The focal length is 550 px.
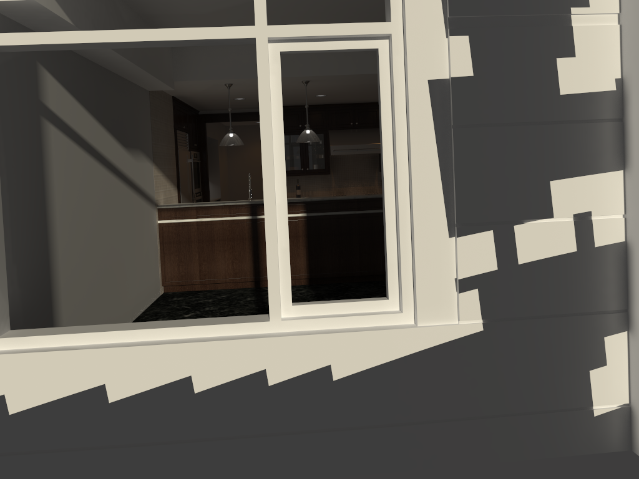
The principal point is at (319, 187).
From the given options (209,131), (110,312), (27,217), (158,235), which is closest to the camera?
(27,217)

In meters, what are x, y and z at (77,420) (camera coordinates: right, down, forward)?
(-1.27, 1.22, 2.88)

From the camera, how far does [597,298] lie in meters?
3.07

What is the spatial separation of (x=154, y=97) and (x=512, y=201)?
16.8 feet

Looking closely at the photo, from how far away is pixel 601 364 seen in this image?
10.1 ft

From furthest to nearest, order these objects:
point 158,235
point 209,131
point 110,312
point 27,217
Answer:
point 209,131, point 158,235, point 110,312, point 27,217

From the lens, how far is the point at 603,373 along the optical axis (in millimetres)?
3090

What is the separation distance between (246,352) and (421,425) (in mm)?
1037

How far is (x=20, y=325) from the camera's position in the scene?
3377 millimetres

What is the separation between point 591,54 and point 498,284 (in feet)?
4.46

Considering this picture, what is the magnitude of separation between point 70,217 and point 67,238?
163mm

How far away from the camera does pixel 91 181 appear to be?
4.64 metres

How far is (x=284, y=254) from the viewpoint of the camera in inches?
121

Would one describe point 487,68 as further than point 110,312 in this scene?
No

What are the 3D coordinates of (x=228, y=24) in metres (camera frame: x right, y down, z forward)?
(-0.94, -1.69, 5.69)

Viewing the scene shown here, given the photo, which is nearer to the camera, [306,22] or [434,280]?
[434,280]

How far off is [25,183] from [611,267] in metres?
3.57

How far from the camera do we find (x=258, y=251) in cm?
685

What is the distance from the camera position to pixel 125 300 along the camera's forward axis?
5.40 m

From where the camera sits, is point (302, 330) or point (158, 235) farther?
point (158, 235)

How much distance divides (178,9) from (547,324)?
161 inches

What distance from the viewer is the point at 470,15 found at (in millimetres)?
2953

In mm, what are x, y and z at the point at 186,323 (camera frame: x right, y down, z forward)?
(-733, 752, 3047)
